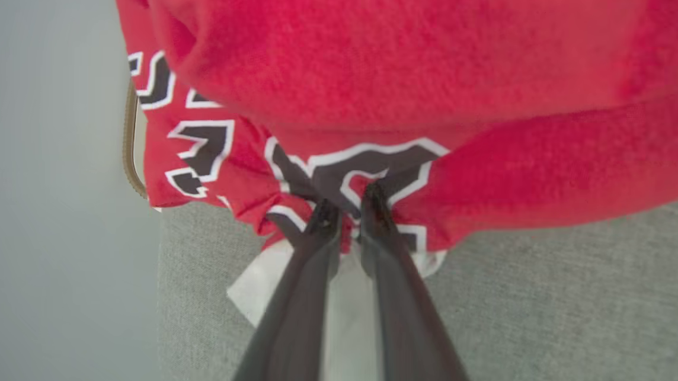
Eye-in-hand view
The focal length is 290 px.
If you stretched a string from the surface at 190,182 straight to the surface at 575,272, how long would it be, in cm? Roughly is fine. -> Approx. 14 centimeters
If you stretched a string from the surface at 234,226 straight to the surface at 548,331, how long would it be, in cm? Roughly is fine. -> Approx. 13 centimeters
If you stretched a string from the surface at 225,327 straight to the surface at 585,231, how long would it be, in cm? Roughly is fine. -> Approx. 16 centimeters
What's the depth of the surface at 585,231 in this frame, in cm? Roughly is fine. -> Approx. 9 centimeters
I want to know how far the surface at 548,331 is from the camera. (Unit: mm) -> Approx. 98 millimeters
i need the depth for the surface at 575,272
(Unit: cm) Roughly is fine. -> Approx. 9 centimeters
